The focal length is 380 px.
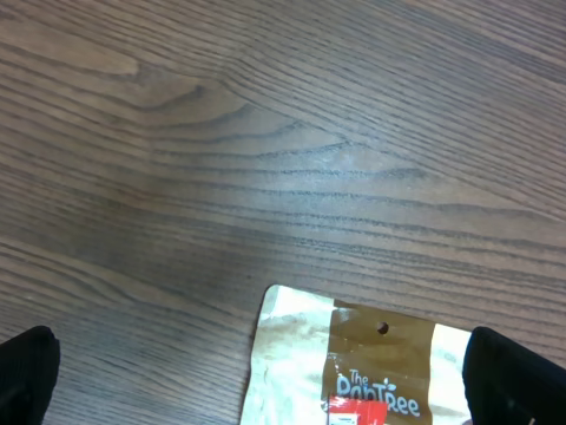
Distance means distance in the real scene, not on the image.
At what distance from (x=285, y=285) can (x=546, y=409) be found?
7.20 inches

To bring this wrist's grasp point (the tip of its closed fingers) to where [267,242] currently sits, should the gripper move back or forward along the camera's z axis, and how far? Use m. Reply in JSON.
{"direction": "forward", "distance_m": 0.146}

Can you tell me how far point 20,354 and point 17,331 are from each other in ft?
0.612

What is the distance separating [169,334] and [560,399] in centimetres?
21.1

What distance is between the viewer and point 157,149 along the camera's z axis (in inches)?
8.97

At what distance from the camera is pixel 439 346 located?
0.849 ft

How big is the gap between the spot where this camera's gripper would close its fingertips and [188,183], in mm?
155

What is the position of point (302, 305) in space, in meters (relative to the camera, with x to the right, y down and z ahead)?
(0.012, 0.059, 0.246)

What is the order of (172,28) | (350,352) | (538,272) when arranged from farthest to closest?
(538,272) → (350,352) → (172,28)

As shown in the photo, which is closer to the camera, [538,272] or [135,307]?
[135,307]

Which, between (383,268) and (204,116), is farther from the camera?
(383,268)

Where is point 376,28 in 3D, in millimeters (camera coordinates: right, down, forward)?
(58, -115, 243)

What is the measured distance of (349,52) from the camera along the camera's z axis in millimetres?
241

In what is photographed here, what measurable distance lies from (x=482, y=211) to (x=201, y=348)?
204 mm

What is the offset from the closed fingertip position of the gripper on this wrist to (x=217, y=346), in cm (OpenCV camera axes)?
(-3.4, 5.1, 14.6)

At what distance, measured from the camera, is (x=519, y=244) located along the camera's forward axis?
26.7 centimetres

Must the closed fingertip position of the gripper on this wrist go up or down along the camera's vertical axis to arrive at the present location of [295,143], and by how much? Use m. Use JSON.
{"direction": "up", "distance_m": 0.077}

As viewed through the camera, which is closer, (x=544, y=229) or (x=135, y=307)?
(x=135, y=307)

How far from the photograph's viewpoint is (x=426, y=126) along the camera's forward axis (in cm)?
25.2

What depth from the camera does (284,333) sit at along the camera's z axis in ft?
0.801

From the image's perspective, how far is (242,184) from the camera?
9.31 inches

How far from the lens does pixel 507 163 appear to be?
26.1cm

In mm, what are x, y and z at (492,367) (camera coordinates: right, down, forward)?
(43, 32, 81)

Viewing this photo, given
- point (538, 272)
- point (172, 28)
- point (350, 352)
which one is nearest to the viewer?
point (172, 28)

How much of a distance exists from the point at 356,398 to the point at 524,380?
19.5cm

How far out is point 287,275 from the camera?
244mm

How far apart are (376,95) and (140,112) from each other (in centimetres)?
14.6
